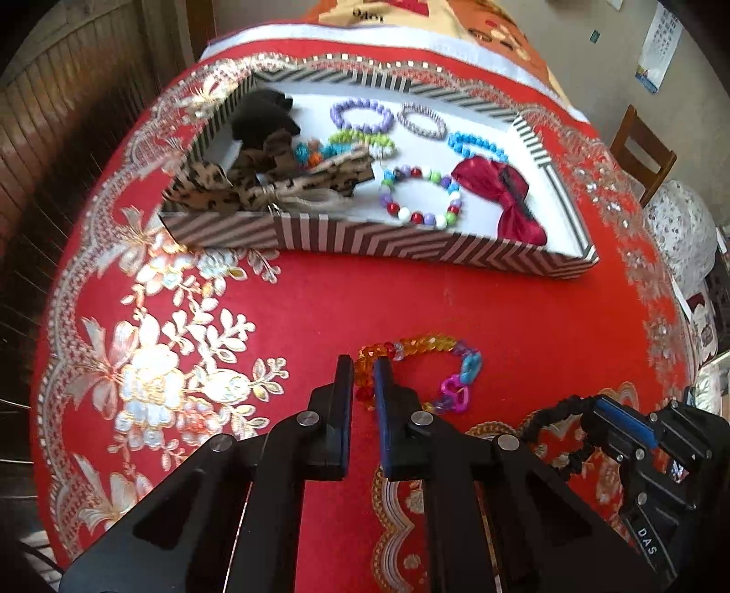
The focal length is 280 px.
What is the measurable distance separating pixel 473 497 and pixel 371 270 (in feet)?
0.483

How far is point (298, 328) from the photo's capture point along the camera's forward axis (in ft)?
0.522

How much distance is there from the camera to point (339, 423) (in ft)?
0.258

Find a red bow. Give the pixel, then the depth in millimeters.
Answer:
[497, 191], 214 millimeters

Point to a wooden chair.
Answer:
[638,155]

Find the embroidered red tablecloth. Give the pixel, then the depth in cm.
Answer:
(502, 310), 18.2 cm

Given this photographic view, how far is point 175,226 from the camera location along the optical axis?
143 mm

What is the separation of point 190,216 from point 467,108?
0.322 meters

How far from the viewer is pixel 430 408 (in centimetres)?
14.8

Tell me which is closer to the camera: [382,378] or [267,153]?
[382,378]

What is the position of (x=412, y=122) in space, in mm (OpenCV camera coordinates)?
(56, -191, 258)

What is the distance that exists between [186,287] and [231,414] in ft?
0.284

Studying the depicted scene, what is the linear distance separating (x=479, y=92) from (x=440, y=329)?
352mm

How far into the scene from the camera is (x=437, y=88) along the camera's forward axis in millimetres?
249

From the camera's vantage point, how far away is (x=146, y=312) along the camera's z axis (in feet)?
0.482

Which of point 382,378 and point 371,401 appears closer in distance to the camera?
point 382,378

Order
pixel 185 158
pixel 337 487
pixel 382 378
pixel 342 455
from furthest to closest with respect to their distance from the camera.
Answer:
pixel 185 158 > pixel 337 487 > pixel 382 378 > pixel 342 455

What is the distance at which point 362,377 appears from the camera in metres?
0.149

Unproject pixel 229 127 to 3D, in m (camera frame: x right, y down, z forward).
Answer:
(-0.123, -0.160, 0.206)

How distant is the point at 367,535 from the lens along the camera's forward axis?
0.116 metres

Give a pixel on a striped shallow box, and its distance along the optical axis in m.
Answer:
[365,237], 0.162 m
